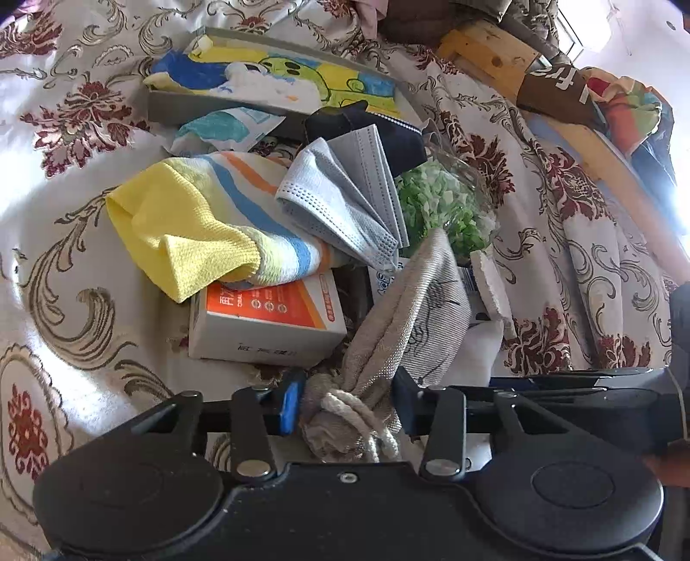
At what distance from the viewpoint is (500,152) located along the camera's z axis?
400 millimetres

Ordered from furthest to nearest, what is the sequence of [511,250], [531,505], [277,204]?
[511,250] > [277,204] > [531,505]

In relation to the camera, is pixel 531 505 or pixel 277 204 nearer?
pixel 531 505

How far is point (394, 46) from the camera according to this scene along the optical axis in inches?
22.94

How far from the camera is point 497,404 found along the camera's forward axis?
0.285 ft

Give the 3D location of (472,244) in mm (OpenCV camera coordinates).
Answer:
(117, -50, 285)

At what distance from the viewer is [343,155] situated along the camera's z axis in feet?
0.653

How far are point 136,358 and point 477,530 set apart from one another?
0.546ft

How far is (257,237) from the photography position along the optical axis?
136 millimetres

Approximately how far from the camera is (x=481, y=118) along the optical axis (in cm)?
46.8

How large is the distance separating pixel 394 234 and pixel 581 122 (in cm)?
54.7

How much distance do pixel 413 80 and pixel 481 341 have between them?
1.782ft

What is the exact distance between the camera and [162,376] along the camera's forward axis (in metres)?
0.147

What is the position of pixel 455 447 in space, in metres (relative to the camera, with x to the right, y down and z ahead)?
(0.025, 0.035, 0.066)

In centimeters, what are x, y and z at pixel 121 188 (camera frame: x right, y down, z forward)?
(-12.7, -6.1, 14.0)

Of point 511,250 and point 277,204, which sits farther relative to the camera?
point 511,250

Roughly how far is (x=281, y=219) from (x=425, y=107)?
0.440 meters

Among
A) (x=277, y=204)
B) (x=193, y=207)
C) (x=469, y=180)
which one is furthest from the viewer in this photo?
(x=469, y=180)

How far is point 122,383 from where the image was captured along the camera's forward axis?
0.434 ft

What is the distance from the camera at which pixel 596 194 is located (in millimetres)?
354

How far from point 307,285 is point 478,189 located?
0.249m

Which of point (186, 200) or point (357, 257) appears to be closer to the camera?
point (186, 200)

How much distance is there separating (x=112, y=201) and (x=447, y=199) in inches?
10.40
